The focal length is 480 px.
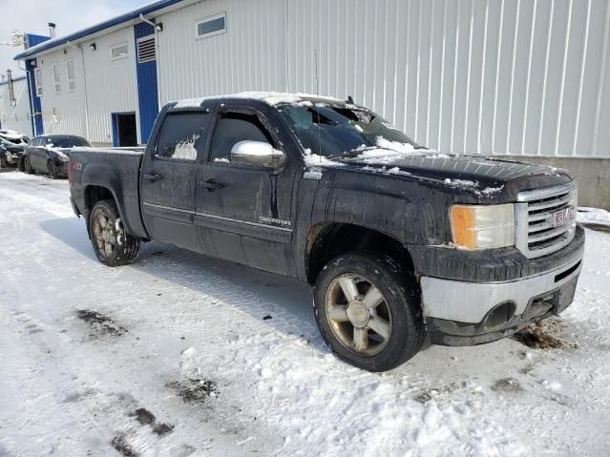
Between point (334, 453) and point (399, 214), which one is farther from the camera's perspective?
point (399, 214)

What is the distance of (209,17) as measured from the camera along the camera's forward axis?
14.8 metres

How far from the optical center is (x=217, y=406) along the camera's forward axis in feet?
9.01

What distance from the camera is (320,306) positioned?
331cm

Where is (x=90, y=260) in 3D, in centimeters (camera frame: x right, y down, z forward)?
(-265, 40, 587)

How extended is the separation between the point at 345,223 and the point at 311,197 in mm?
296

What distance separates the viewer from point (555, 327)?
3757mm

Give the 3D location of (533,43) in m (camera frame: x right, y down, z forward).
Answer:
(3.90, -3.17, 8.13)

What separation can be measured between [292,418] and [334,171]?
1.57 m

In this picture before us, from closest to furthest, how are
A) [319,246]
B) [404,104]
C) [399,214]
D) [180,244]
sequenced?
[399,214]
[319,246]
[180,244]
[404,104]

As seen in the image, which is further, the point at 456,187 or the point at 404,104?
the point at 404,104

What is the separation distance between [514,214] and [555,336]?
1.47 meters

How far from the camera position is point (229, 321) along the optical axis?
3.92 meters

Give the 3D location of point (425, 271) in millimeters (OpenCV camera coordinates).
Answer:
(692, 247, 2738)

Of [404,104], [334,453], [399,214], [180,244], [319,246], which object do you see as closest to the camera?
[334,453]

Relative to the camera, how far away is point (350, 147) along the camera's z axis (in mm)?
3708

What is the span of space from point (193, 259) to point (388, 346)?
3508 mm

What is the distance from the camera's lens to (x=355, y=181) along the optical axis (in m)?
3.07

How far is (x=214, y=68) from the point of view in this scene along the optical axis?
48.8ft

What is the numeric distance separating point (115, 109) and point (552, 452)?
21253mm

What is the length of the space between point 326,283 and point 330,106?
1760mm

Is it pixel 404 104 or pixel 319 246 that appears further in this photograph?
pixel 404 104

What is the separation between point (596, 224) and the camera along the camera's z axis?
7.00 m
